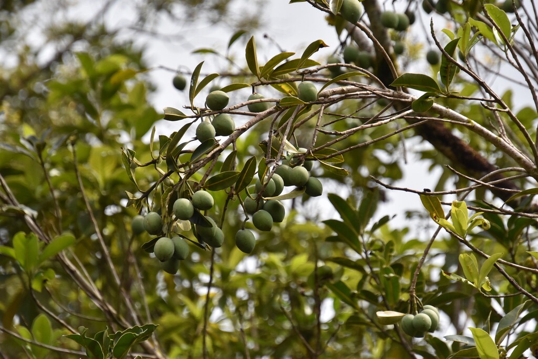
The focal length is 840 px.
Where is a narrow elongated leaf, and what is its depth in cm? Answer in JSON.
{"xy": [417, 83], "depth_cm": 96.9}
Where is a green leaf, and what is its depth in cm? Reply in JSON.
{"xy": [447, 64], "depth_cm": 99.9}
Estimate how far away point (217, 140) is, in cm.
92.8
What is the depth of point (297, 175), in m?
0.913
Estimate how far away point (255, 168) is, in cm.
91.5
